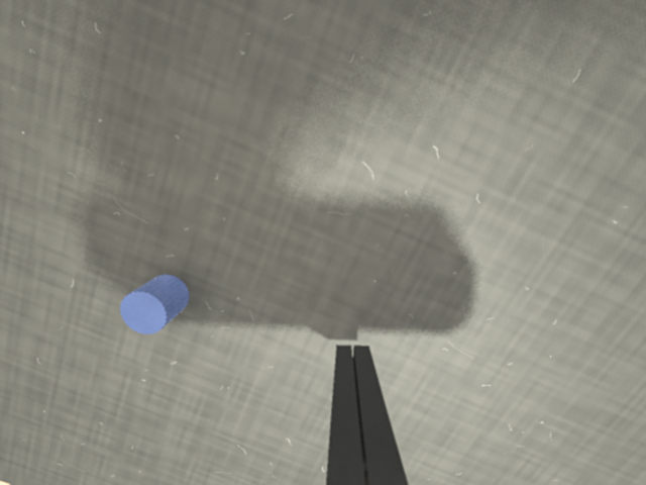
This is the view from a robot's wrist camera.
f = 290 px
(1) Sideways distance, fingertips to the spot at [513, 100]?
Solution: Right by 0.060 m.
(2) Sideways distance, fingertips to the cap?
Solution: Left by 0.084 m.
(3) Sideways distance, fingertips to the spot at [577, 160]?
Solution: Right by 0.090 m.
(4) Sideways distance, fingertips to the spot at [473, 274]?
Solution: Right by 0.055 m.
